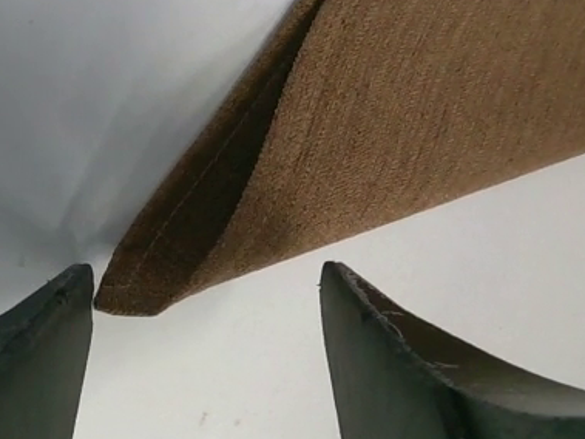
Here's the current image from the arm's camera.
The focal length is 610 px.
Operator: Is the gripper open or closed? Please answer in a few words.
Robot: The gripper is open.
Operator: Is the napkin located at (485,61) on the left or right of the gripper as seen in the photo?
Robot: Right
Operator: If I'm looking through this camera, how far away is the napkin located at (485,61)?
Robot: 20.4 cm
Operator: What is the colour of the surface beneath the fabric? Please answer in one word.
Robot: White
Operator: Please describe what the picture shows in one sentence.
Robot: The picture shows a piece of brown fabric with a folded, stitched edge lying on a white surface, with two dark gripper fingers visible at the bottom of the view.
